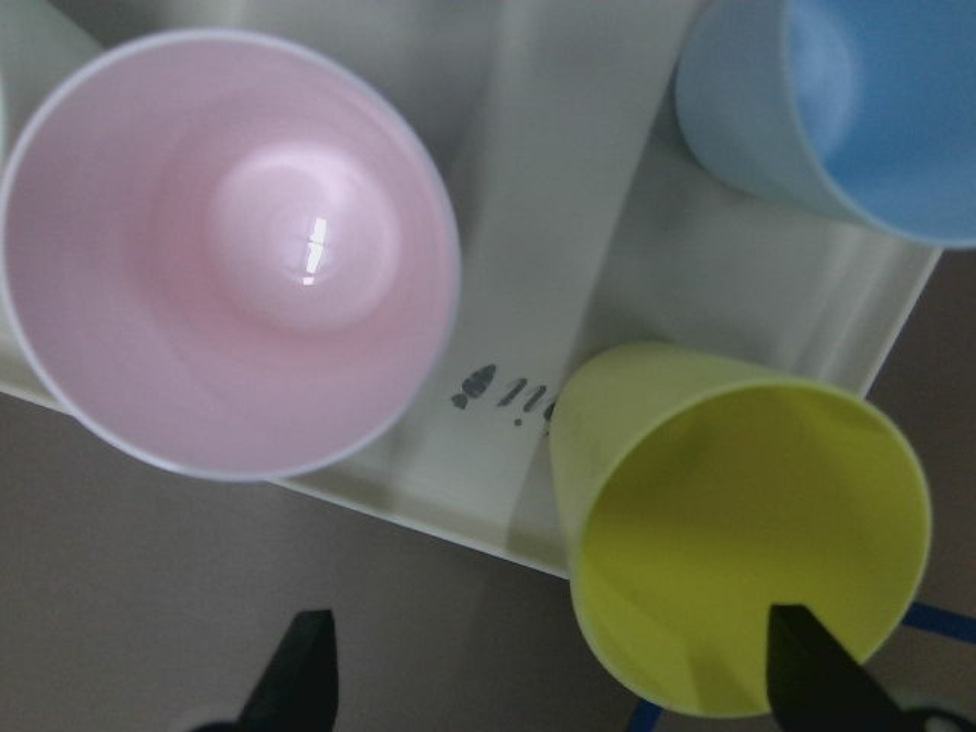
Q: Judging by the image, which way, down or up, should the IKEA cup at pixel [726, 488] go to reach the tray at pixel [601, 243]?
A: up
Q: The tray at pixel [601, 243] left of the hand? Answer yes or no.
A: no
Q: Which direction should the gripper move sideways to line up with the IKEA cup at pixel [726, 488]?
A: right
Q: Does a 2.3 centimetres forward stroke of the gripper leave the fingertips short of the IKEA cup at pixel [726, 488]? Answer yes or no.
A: yes
